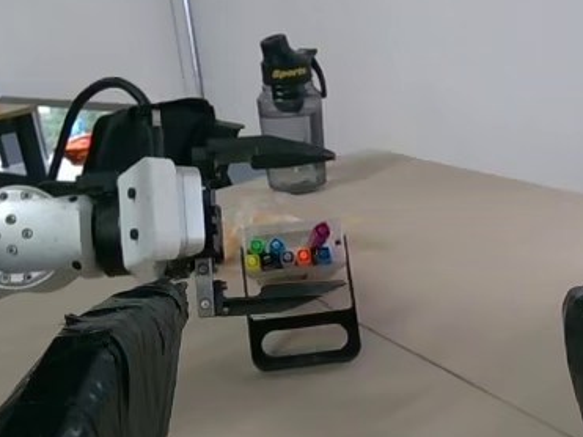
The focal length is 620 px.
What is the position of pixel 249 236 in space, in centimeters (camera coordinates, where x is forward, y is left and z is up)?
(43.6, 2.7, -1.3)

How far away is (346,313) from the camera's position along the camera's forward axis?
1.392 ft

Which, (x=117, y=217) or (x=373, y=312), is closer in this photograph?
(x=117, y=217)

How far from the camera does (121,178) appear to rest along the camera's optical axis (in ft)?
1.06

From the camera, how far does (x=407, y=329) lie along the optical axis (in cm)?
45.9

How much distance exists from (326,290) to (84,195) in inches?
6.57

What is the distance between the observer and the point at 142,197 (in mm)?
308

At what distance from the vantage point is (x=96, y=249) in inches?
13.38

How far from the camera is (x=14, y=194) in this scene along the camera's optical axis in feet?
1.12

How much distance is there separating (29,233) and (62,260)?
2.2cm

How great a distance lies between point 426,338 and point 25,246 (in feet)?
0.90

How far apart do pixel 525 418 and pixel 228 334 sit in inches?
9.15

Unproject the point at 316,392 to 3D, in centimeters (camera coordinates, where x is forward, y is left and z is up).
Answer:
(40.2, -1.8, -11.4)

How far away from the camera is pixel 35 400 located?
2.56 inches

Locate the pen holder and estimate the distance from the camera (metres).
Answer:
(304, 275), 0.424 metres

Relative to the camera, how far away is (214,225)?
13.03 inches
